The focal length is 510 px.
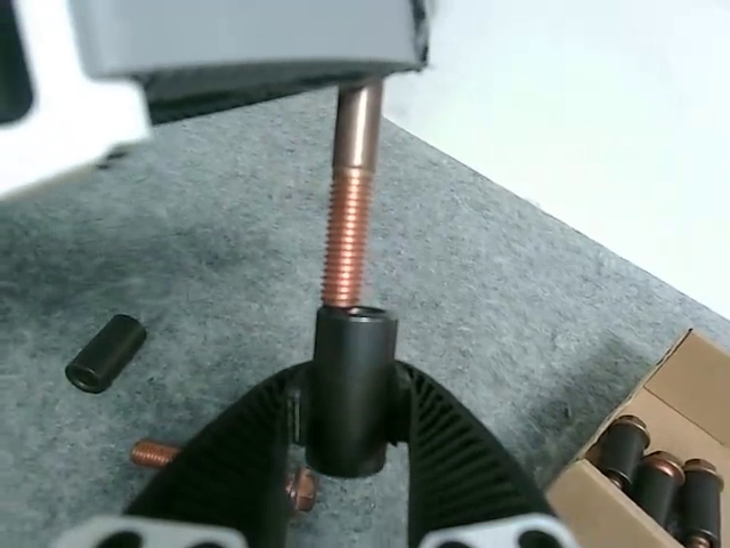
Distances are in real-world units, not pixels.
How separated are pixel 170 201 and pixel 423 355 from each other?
0.632ft

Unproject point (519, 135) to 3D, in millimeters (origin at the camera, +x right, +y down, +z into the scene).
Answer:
(128, -126, 468)

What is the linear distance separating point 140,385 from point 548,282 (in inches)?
11.11

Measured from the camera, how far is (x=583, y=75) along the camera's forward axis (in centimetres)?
41.9

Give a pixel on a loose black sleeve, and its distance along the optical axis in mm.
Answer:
(106, 352), 223 mm

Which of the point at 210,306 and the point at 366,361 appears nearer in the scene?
the point at 366,361

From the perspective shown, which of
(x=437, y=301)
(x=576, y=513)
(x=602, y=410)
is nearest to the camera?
(x=576, y=513)

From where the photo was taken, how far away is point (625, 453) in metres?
0.251

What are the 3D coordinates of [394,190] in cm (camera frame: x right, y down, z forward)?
(1.3, -7.1, 43.2)

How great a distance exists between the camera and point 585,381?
0.310 meters

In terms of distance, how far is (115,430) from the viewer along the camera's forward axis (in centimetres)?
21.0

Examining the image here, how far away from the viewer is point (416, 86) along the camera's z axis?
0.516 metres

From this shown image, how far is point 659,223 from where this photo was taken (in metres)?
0.422

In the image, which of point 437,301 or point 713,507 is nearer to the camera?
point 713,507

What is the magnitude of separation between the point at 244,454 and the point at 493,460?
44mm

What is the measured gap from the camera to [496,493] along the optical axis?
0.084 meters

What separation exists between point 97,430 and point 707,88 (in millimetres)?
434

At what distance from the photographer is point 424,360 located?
0.943ft
